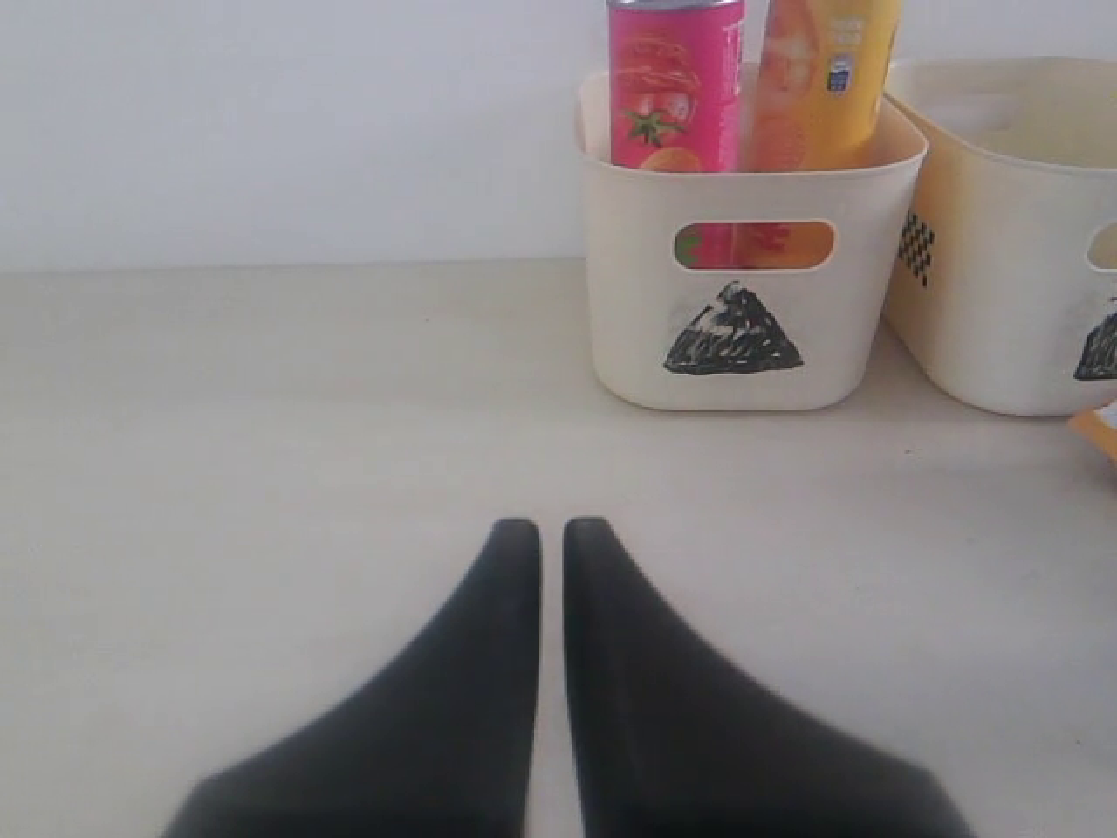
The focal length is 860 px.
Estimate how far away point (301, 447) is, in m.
0.474
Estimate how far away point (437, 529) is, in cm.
41.1
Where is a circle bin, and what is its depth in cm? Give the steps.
Position in the image: (805, 322)
Edge pixels: (586, 236), (890, 268)
Span in pixels = √((890 - 586)² + (268 - 236)²) = 306 px
True span ≈ 15.9 cm
Distance = focal length · true span / span in pixels = 860 · 15.9 / 306 = 44.7 cm
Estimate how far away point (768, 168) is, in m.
0.479
